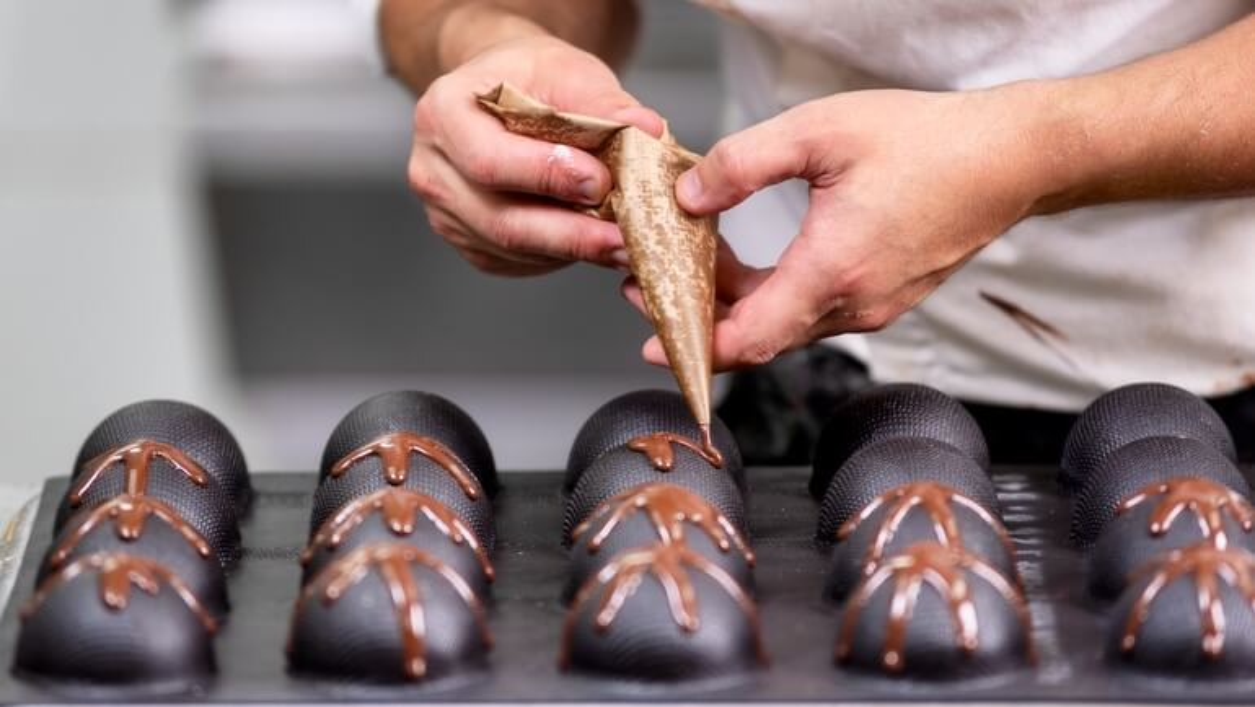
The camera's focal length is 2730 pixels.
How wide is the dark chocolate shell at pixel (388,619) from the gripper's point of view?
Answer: 0.067 m
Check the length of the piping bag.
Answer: 0.172 m
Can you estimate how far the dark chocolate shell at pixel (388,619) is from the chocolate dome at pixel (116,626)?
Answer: 0.094 m
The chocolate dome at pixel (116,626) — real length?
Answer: 0.067 m
